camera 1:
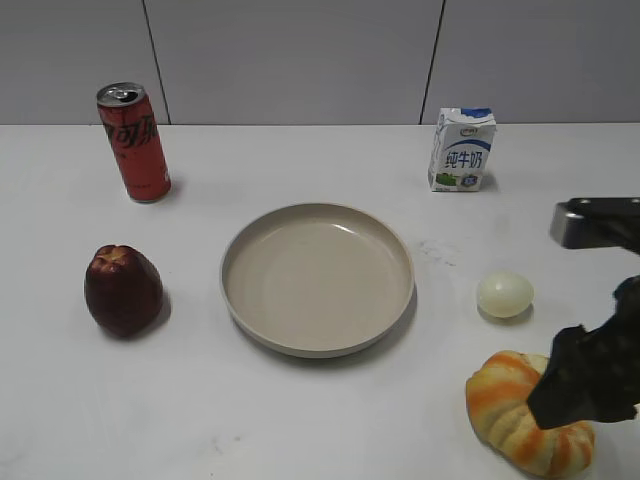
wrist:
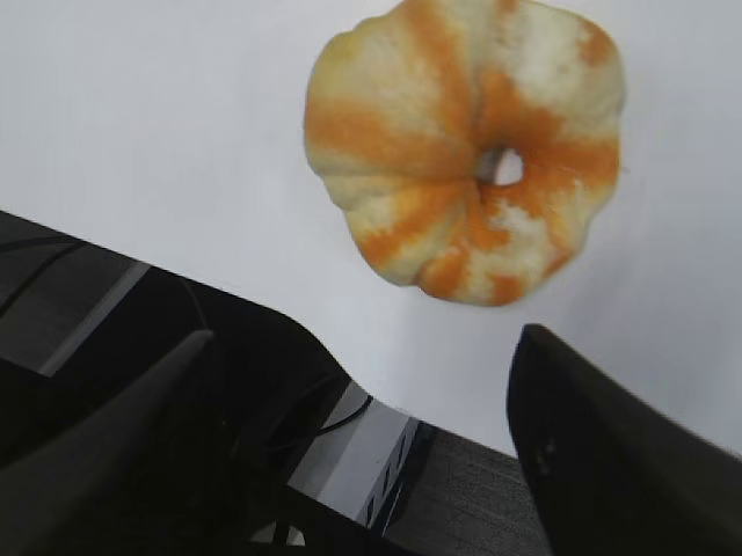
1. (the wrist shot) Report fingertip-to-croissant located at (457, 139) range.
approximately 2.9 in
